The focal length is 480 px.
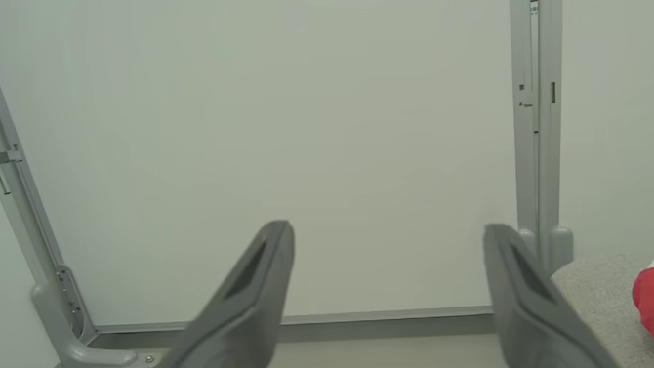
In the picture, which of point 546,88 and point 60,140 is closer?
point 546,88

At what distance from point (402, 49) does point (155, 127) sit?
484 millimetres

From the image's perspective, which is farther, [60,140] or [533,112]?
[60,140]

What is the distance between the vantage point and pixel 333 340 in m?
1.031

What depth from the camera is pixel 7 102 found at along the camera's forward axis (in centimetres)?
98.2

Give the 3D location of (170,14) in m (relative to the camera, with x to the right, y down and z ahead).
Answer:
(-0.270, -0.295, 0.862)

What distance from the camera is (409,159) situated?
858 mm

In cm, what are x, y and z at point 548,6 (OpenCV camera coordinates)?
(35.1, -28.2, 73.5)

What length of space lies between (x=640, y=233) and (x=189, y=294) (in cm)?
89.8

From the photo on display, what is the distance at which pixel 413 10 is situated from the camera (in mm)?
780

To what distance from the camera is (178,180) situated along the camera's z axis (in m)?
0.964

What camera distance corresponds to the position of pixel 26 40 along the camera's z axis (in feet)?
3.058

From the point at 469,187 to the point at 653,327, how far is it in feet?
1.720

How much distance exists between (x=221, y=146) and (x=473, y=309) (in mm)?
583

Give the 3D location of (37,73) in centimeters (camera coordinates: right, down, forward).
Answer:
(-54.5, -20.8, 94.9)

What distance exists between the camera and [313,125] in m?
0.874

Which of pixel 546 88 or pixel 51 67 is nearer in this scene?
pixel 546 88

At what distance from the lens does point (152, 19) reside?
87.1 cm

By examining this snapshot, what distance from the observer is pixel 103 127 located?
959 millimetres

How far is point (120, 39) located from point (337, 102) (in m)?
0.406

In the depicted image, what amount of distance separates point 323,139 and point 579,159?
0.451 meters
